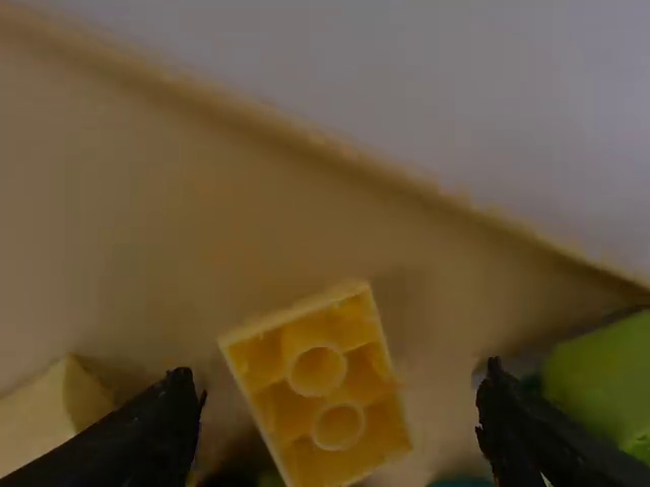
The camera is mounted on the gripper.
Operator: Passing an item from the spot of the light green block seen at (604,381) to the spot of the yellow block seen at (316,369), which image direction does it move: right or left?
A) right
B) left
Robot: B
Operator: To wedge a folded napkin into the gap between the light green block seen at (604,381) and the yellow block seen at (316,369), which side of the yellow block seen at (316,369) should it go against, from the camera's view: left or right?
A) right
B) left
Robot: A
